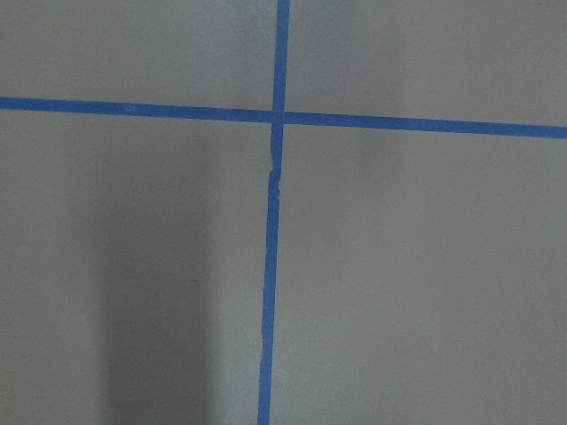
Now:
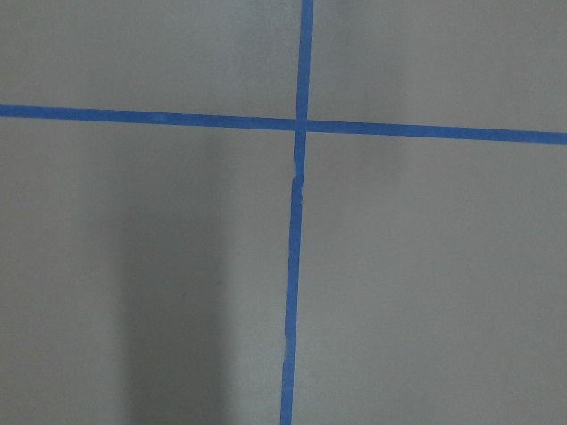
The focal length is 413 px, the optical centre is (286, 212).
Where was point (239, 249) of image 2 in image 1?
[215, 246]
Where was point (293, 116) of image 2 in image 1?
[270, 108]
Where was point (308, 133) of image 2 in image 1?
[285, 125]
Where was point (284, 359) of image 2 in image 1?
[261, 359]
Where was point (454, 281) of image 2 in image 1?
[436, 278]
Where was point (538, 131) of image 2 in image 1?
[522, 124]
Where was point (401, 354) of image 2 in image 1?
[382, 353]
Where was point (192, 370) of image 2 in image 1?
[166, 371]
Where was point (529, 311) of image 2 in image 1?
[513, 308]
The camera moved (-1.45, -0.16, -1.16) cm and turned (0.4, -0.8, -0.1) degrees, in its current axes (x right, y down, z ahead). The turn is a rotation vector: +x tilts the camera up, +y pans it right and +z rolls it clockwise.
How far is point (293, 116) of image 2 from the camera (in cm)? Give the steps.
Same point in image 1: (270, 108)
Lens distortion: small
Without the rotation = (270, 108) rotated by (-0.4, 0.8, 0.1) degrees = (276, 111)
Parallax in x = 276 - 293 = -17 px
Pixels from centre = 276 - 286 = -10 px
Depth = (focal length * move right - pixels from centre * move ahead) / parallax = (413 * (-1.45) - (-10) * (-1.16)) / (-17) = (-598.85 - 11.6) / (-17) = -610.45 / (-17) = 35.9 cm
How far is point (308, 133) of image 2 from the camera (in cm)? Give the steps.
Same point in image 1: (285, 125)
Lens distortion: small
Without the rotation = (285, 125) rotated by (-0.4, 0.8, 0.1) degrees = (291, 128)
Parallax in x = 291 - 308 = -17 px
Pixels from centre = 291 - 286 = 5 px
Depth = (focal length * move right - pixels from centre * move ahead) / parallax = (413 * (-1.45) - 5 * (-1.16)) / (-17) = (-598.85 - (-5.8)) / (-17) = -593.05 / (-17) = 34.9 cm
